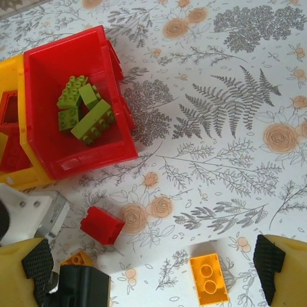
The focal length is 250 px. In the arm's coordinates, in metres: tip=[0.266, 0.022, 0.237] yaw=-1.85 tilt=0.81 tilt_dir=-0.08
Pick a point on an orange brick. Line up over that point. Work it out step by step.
Orange brick: at (208, 279)
Where the gripper would land: (191, 245)
Offset right in the image ≈ 0.017 m
Offset up in the image ≈ -0.035 m
Image right, in the arm's axes = (cos(yaw), sin(yaw)) = (cos(-1.85), sin(-1.85)) = (-0.276, -0.961)
Image up, in the arm's axes = (-sin(yaw), cos(yaw)) = (0.961, -0.276)
Move = offset right × image right + offset up × image up = 0.017 × (-0.276, -0.961) + (-0.035) × (0.961, -0.276) = (-0.038, -0.007) m
Goal = tip + move = (0.266, 0.022) + (-0.038, -0.007) = (0.228, 0.015) m
Length of the move = √((-0.038)² + (-0.007)²) = 0.039 m
Lined up to begin with (within 0.02 m)? 0.039 ≥ 0.02, so no
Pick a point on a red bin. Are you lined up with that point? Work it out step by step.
Red bin: at (93, 159)
Where the gripper would land: (191, 245)
Offset right in the image ≈ -0.114 m
Offset up in the image ≈ 0.106 m
Image right, in the arm's axes = (cos(yaw), sin(yaw)) = (cos(-1.85), sin(-1.85)) = (-0.276, -0.961)
Image up, in the arm's axes = (-sin(yaw), cos(yaw)) = (0.961, -0.276)
Move = offset right × image right + offset up × image up = -0.114 × (-0.276, -0.961) + 0.106 × (0.961, -0.276) = (0.133, 0.080) m
Goal = tip + move = (0.266, 0.022) + (0.133, 0.080) = (0.399, 0.102) m
Length of the move = √(0.133² + 0.080²) = 0.155 m
Lined up (within 0.02 m)? 0.155 ≥ 0.02, so no
